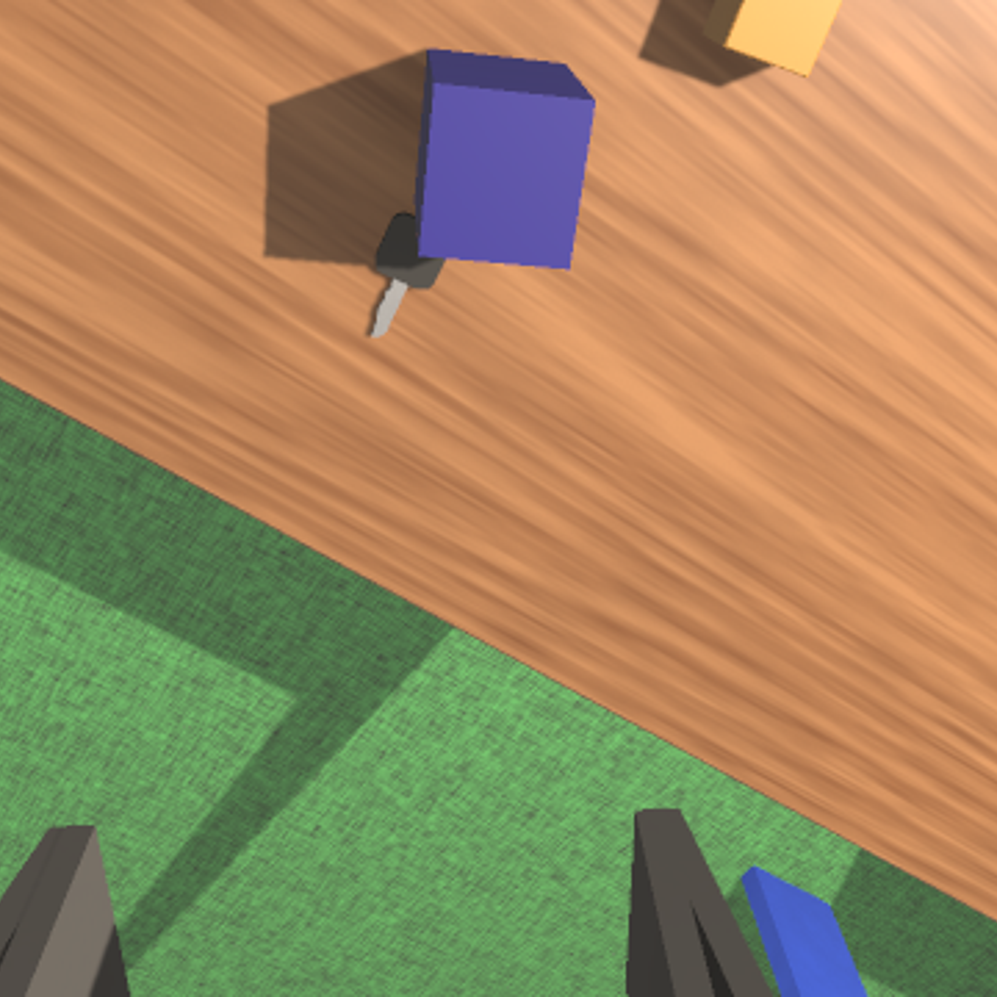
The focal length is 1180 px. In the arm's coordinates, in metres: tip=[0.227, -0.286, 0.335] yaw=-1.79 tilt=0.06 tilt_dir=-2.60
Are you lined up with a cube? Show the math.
Cube: at (774, 29)
Going straight down, the gripper lands at: (385, 95)
Gap right in the image ≈ 0.111 m
Gap up in the image ≈ 0.020 m
Image right, in the arm's axes = (cos(yaw), sin(yaw)) = (cos(-1.79), sin(-1.79)) = (-0.217, -0.976)
Image up, in the arm's axes = (-sin(yaw), cos(yaw)) = (0.976, -0.217)
Move = gap right · image right + gap up · image up = 0.111 · (-0.217, -0.976) + 0.020 · (0.976, -0.217) = (-0.005, -0.113) m
New position = tip + move = (0.227, -0.286) + (-0.005, -0.113) = (0.222, -0.399) m
Length of the move = √((-0.005)² + (-0.113)²) = 0.113 m
Lined up (within 0.02 m)? 0.113 ≥ 0.02, so no
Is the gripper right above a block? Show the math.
Block: at (499, 159)
Going straight down, the gripper lands at: (385, 95)
Gap right in the image ≈ 0.030 m
Gap up in the image ≈ -0.007 m
Image right, in the arm's axes = (cos(yaw), sin(yaw)) = (cos(-1.79), sin(-1.79)) = (-0.217, -0.976)
Image up, in the arm's axes = (-sin(yaw), cos(yaw)) = (0.976, -0.217)
Move = gap right · image right + gap up · image up = 0.030 · (-0.217, -0.976) + (-0.007) · (0.976, -0.217) = (-0.013, -0.028) m
New position = tip + move = (0.227, -0.286) + (-0.013, -0.028) = (0.214, -0.314) m
Length of the move = √((-0.013)² + (-0.028)²) = 0.031 m
Lined up (within 0.02 m)? 0.031 ≥ 0.02, so no
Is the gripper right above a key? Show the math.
Key: at (402, 267)
Going straight down, the gripper lands at: (385, 95)
Gap right in the image ≈ 0.003 m
Gap up in the image ≈ -0.054 m
Image right, in the arm's axes = (cos(yaw), sin(yaw)) = (cos(-1.79), sin(-1.79)) = (-0.217, -0.976)
Image up, in the arm's axes = (-sin(yaw), cos(yaw)) = (0.976, -0.217)
Move = gap right · image right + gap up · image up = 0.003 · (-0.217, -0.976) + (-0.054) · (0.976, -0.217) = (-0.053, 0.009) m
New position = tip + move = (0.227, -0.286) + (-0.053, 0.009) = (0.174, -0.277) m
Length of the move = √((-0.053)² + 0.009²) = 0.054 m
Lined up (within 0.02 m)? 0.054 ≥ 0.02, so no
